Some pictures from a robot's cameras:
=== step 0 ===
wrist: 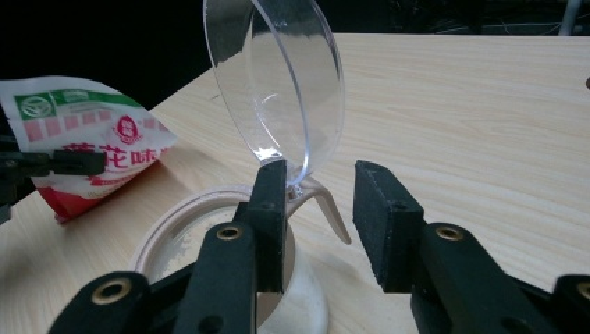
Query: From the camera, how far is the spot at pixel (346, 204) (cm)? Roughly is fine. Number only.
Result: 25
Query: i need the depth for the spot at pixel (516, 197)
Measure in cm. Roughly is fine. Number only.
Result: 21
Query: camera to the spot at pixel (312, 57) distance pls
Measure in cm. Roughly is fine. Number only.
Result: 9
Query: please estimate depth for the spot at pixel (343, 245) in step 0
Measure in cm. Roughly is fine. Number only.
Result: 22
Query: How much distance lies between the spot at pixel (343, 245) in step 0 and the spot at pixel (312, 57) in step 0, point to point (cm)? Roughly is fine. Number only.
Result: 16
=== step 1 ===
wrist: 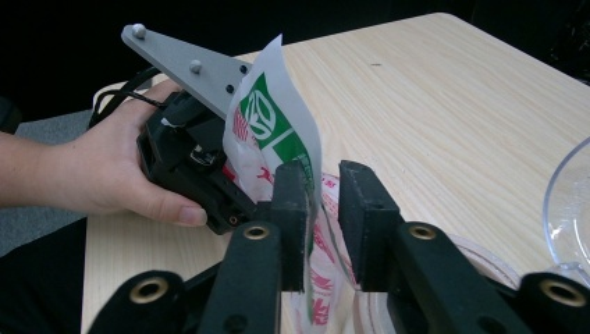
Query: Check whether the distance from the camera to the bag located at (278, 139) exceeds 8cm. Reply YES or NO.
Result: YES
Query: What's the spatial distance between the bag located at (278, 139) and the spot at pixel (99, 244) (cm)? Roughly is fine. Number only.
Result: 22
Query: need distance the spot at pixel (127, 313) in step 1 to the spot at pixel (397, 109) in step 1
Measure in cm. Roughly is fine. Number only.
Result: 36
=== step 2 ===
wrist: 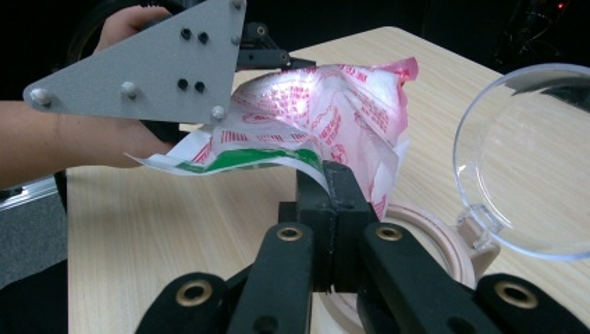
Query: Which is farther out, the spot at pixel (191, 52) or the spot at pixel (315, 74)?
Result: spot at pixel (315, 74)
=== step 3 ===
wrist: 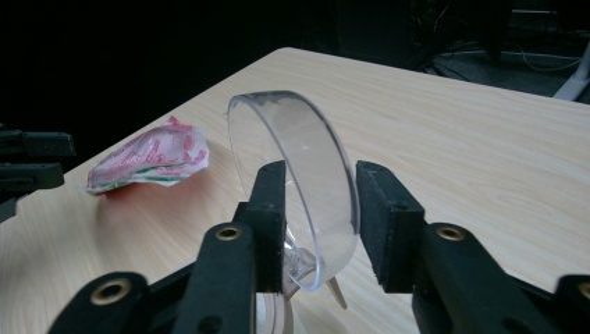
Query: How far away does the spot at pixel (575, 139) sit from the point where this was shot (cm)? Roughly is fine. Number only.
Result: 29
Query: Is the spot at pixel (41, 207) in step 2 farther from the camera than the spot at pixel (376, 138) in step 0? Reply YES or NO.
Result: YES
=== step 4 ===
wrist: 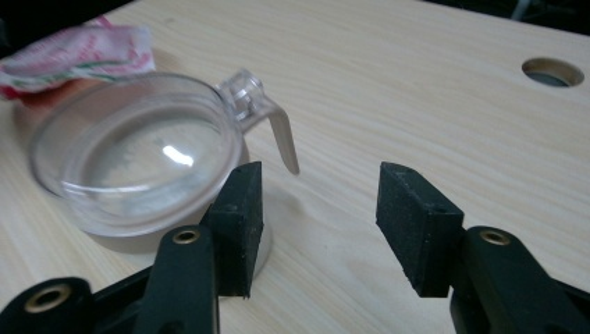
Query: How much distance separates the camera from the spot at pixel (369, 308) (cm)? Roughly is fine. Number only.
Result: 17
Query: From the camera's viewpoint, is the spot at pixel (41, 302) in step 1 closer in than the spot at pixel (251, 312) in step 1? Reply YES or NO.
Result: NO
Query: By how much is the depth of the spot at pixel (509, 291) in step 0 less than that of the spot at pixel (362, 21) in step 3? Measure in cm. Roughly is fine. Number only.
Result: 137
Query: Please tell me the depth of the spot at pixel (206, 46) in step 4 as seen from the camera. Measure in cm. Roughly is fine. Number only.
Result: 37
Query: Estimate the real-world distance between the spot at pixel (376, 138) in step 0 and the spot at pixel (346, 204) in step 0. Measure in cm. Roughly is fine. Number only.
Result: 8
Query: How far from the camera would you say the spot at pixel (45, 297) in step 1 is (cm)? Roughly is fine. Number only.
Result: 31
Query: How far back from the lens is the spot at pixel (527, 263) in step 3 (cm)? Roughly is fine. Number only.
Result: 22
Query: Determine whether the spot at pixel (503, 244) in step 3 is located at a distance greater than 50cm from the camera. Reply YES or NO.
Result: NO
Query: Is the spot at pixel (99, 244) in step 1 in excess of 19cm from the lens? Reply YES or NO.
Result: YES
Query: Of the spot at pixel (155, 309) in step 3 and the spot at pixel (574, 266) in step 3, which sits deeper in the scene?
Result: spot at pixel (574, 266) in step 3
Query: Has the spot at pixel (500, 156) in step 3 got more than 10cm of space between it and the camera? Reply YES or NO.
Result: YES
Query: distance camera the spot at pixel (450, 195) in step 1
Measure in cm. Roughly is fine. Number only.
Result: 28
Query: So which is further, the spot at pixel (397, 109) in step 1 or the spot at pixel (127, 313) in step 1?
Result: spot at pixel (397, 109) in step 1
